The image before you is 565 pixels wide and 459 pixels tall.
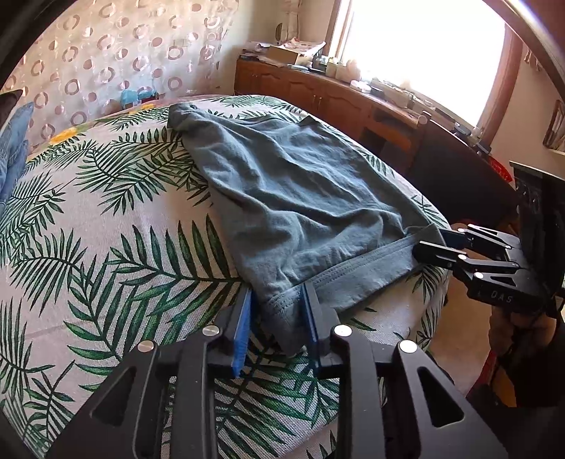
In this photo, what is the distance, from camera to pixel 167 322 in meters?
0.108

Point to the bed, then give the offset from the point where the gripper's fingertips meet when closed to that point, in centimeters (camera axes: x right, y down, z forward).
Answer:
[106,247], offset (-12.6, -2.8, -0.4)

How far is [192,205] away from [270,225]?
73 millimetres

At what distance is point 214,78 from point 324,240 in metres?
2.194

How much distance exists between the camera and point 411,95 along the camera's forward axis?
3.352 ft

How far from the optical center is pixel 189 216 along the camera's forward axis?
0.525 ft

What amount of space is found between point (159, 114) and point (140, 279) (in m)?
0.306

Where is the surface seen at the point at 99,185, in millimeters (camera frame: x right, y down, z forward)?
(-180, -54, 163)

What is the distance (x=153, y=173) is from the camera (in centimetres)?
18.6

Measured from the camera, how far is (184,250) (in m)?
0.141

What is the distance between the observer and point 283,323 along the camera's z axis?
0.344 ft

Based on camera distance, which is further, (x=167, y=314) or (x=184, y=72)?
(x=184, y=72)

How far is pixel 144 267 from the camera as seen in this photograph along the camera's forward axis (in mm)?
126

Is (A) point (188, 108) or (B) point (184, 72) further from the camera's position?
(B) point (184, 72)

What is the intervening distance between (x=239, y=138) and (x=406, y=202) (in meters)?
0.184

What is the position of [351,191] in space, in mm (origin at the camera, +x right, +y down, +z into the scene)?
(68, -44, 191)

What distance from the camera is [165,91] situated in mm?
1417

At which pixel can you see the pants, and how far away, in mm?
(304, 212), 161 mm

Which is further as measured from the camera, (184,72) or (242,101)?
(184,72)
